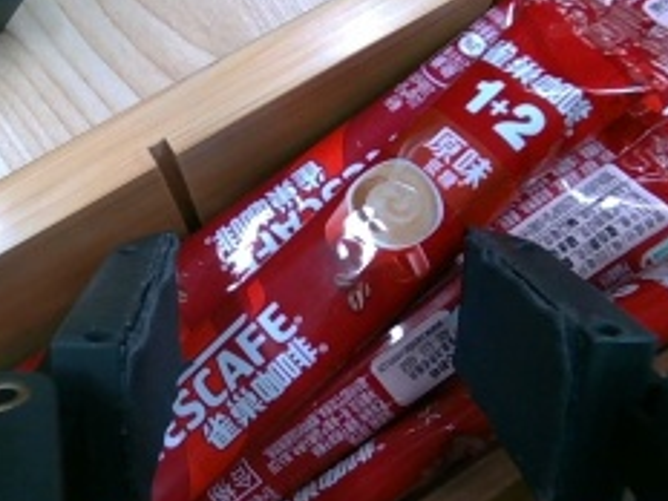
Prompt: What is the distance between the camera and the red coffee sachets near (378, 220)?
Response: 0.102 meters.

Prompt: Between pixel (536, 27) and the red coffee sachets near (378, 220), how far is it?
Response: 0.042 meters.

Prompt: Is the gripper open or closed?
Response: The gripper is open.

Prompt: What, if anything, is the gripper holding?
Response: Nothing

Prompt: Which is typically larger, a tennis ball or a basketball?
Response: A basketball is typically larger than a tennis ball.

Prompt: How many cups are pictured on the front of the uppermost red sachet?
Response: One cup is pictured on it.

